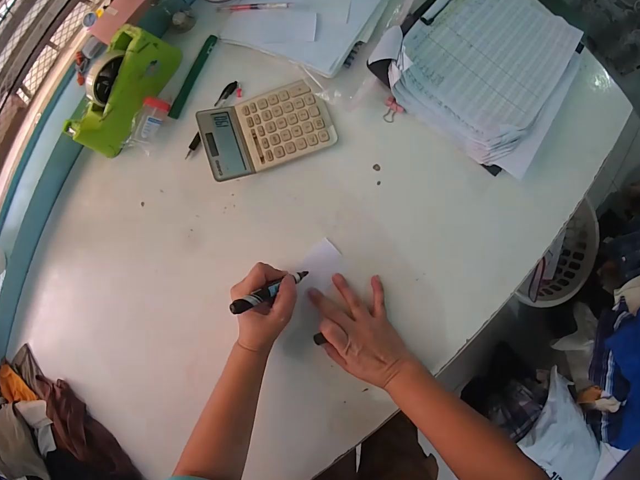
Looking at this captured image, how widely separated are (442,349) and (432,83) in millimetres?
382

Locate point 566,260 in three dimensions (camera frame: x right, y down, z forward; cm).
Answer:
(77.3, 3.9, 85.6)

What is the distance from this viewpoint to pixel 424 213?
44.3 cm

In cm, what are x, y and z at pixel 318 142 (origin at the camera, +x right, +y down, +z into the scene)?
(-0.2, -13.0, 43.9)

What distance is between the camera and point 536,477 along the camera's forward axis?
9.16 inches

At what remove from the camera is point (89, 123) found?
0.406m

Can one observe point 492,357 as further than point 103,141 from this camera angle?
Yes

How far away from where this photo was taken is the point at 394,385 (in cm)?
40.2

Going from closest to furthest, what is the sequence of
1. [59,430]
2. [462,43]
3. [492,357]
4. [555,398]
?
[462,43] < [59,430] < [555,398] < [492,357]

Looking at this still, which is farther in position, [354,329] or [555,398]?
[555,398]

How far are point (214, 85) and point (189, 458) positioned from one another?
52.5 centimetres

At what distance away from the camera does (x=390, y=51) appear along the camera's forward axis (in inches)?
15.32

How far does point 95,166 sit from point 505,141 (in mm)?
634

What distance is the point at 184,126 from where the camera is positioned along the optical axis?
468 mm

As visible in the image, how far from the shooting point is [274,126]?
1.453ft

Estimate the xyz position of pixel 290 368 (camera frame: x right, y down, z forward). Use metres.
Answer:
(-0.043, 0.189, 0.473)

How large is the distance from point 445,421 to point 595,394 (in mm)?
805

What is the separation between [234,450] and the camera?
1.207 feet

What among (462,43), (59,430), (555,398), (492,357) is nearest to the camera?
(462,43)

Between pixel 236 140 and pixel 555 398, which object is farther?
pixel 555 398

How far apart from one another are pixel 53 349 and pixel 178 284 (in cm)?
37.9

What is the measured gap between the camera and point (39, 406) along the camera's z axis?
501 mm

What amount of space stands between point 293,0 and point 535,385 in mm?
1051
